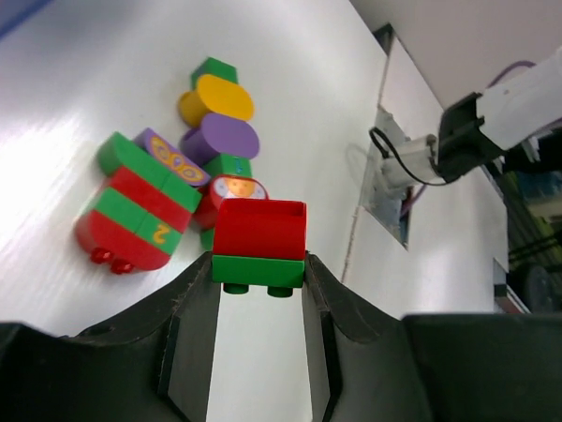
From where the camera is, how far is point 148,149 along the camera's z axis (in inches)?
10.68

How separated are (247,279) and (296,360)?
0.915 ft

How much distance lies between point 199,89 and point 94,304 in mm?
190

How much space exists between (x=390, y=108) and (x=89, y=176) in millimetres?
511

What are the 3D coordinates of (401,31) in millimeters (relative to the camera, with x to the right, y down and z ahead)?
(226, -337, 693)

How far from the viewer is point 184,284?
107 millimetres

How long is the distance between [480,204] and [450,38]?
0.39 meters

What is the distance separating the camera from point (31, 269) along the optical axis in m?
0.23

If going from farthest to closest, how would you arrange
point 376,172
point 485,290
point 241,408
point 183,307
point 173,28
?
point 485,290
point 376,172
point 173,28
point 241,408
point 183,307

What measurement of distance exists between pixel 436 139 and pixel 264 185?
0.906 ft

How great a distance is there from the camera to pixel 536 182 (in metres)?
4.22

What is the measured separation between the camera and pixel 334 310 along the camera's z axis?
0.284 feet

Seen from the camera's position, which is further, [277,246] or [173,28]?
[173,28]

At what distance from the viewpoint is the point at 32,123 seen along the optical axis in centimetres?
24.7

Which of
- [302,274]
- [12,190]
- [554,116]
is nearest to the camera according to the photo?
[302,274]

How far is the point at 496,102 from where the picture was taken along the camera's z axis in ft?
1.38

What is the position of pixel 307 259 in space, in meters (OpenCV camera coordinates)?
(0.010, 0.018, 0.136)

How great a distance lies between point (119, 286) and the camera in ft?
0.88

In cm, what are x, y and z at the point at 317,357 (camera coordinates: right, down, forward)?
(0.9, 3.8, 9.3)

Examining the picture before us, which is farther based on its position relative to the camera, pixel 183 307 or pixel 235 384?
pixel 235 384

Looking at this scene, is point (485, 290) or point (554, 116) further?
point (485, 290)

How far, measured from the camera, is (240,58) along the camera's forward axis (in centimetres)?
40.5

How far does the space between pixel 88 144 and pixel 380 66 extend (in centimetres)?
53.9
